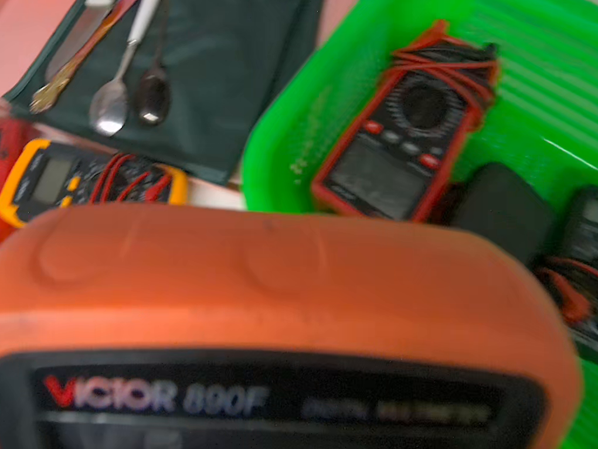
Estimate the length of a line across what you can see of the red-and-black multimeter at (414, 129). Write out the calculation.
True size ≈ 7.3 cm
Opposite edges: (370, 101), (456, 156)
Apparent size = √((456 − 370)² + (156 − 101)²) = 102 px
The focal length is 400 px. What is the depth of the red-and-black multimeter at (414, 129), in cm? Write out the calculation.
Depth = focal length × true size ÷ apparent size = 400 × 7.3 ÷ 102 = 28.6 cm
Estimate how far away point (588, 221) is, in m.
0.281
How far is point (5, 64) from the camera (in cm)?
42.1
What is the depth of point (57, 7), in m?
0.444
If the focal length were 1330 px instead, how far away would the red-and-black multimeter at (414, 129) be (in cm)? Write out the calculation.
Depth = focal length × true size ÷ apparent size = 1330 × 7.3 ÷ 102 = 95.2 cm
